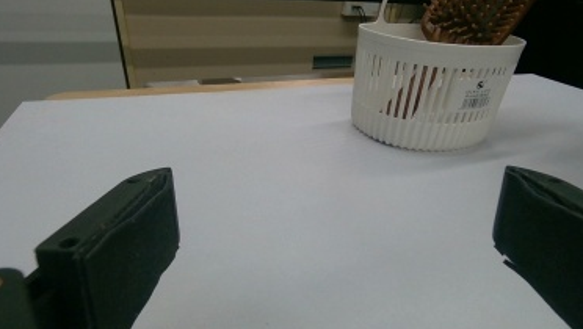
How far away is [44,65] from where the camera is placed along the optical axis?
3.893 ft

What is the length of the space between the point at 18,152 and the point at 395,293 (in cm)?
31.2

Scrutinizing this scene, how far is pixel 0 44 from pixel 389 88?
1355 mm

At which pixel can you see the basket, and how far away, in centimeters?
[436,90], 28.8 centimeters

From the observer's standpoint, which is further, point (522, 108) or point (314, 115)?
point (522, 108)

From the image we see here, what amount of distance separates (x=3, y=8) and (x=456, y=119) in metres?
1.388

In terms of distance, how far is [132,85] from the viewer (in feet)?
4.428

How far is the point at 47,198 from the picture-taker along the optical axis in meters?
0.235

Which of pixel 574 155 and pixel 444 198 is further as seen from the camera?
pixel 574 155

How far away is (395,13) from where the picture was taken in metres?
1.539

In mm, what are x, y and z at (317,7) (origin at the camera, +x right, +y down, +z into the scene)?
(113, -685, 1464)

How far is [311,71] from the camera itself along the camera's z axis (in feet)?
5.321

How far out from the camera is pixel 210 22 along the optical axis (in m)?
1.343

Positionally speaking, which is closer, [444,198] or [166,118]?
[444,198]

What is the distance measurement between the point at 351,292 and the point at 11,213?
0.713 ft

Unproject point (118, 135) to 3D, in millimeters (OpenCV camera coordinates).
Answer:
(-163, -27, 321)

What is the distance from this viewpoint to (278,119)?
0.375 m

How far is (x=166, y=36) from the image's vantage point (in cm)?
131.4
